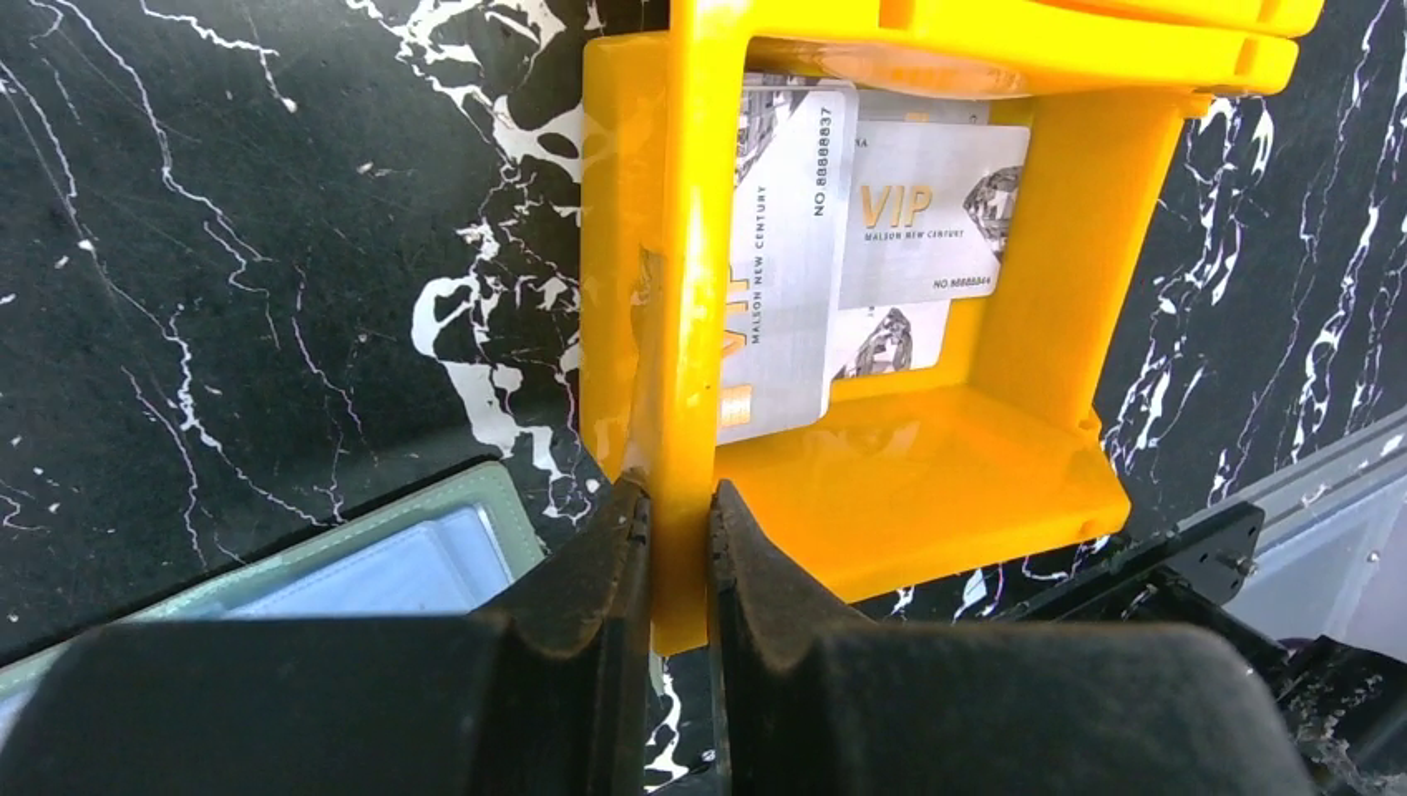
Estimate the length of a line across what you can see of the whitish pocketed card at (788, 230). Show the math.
True size ≈ 8.6 cm
Edges: (775, 432), (799, 85)
Apparent size = √((799 − 775)² + (432 − 85)²) = 348 px
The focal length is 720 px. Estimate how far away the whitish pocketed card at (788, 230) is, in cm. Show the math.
Distance = focal length × true size ÷ apparent size = 720 × 8.6 ÷ 348 = 17.8 cm
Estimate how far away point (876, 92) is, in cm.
19.5
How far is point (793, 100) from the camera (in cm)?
16.3
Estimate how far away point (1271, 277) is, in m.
0.320
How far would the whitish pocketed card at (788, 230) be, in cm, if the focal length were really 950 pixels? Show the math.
Distance = focal length × true size ÷ apparent size = 950 × 8.6 ÷ 348 = 23.5 cm
